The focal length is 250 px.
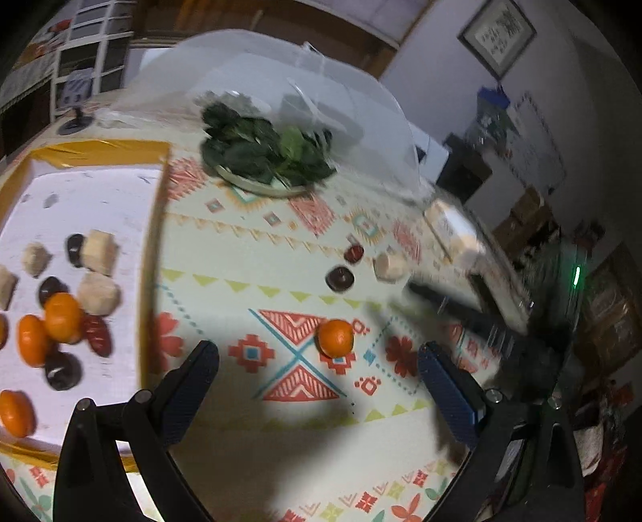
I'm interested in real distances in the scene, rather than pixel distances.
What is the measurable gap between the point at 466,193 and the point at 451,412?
1.822 metres

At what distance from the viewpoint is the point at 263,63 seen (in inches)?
14.17

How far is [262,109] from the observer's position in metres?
0.432

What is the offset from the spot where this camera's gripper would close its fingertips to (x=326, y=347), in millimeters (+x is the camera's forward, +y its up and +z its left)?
(68, -28, -7)

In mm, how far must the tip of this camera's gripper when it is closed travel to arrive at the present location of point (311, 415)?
88

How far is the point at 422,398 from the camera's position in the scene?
226mm

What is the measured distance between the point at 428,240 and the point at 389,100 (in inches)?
12.25

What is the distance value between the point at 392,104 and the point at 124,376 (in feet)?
1.966

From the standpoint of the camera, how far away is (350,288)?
275mm

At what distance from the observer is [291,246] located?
0.273m

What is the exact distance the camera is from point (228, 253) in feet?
0.751

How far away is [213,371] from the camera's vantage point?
0.326 ft

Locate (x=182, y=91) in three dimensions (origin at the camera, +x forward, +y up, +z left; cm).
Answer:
(31.7, 33.9, 25.5)

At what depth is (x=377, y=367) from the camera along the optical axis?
0.227m

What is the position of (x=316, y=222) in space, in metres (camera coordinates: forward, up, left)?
(0.320, 0.066, 0.003)

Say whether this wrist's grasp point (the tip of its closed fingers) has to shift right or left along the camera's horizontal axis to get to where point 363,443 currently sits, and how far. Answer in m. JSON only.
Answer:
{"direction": "right", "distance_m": 0.039}

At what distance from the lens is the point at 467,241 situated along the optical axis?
1.375 feet

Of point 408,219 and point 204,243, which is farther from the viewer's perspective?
point 408,219

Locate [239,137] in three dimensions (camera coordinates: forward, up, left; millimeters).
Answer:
(276, 175, 103)

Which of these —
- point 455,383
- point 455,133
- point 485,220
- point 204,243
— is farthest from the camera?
point 485,220

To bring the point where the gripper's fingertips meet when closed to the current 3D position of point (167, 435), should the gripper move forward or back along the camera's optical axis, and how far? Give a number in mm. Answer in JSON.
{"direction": "back", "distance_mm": 74}

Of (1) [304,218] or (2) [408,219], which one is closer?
(1) [304,218]

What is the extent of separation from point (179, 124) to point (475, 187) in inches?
70.05

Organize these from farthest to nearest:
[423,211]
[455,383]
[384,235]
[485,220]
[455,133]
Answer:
[485,220], [455,133], [423,211], [384,235], [455,383]

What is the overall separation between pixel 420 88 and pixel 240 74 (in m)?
1.280

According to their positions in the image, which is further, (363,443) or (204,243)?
(204,243)

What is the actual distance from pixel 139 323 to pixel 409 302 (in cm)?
29.7
